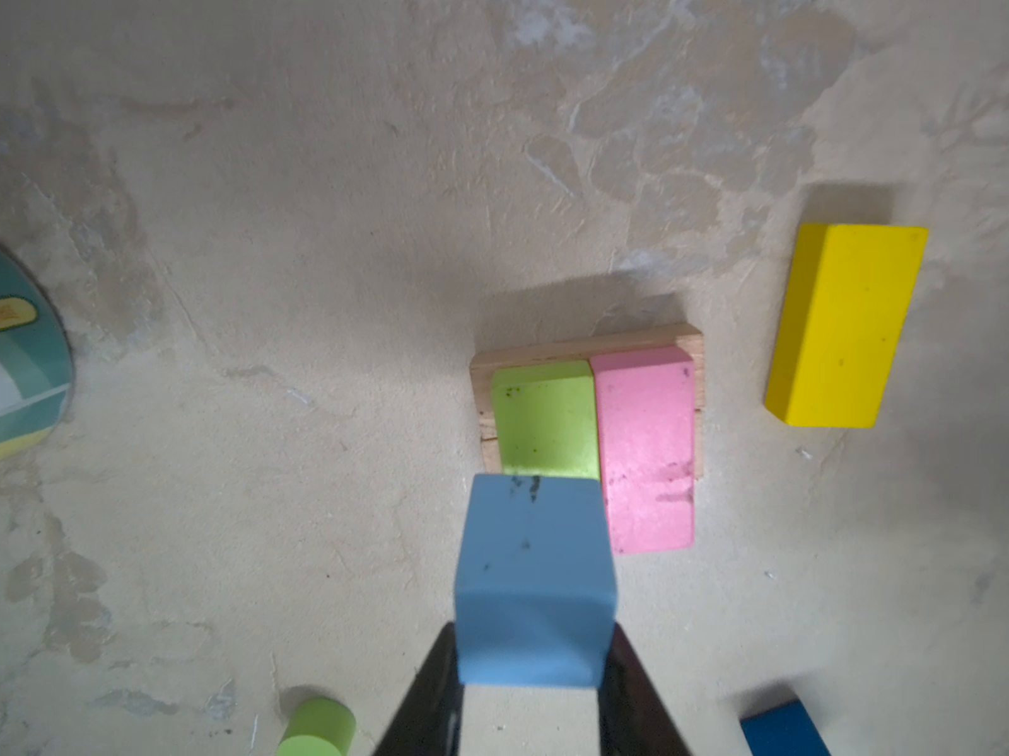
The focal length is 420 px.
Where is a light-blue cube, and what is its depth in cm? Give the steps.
Position in the image: (536, 594)
Opposite edges: (455, 578), (615, 584)
Apparent size = √((615 - 455)² + (584 - 578)²) = 160 px
Physical size ≈ 2.9 cm
Depth = focal length · physical size / apparent size = 420 · 2.9 / 160 = 7.6 cm
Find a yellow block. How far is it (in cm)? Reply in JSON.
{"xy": [856, 266], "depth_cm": 12.6}
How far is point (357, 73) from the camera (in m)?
0.125
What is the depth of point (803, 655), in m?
0.189
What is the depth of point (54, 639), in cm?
19.0
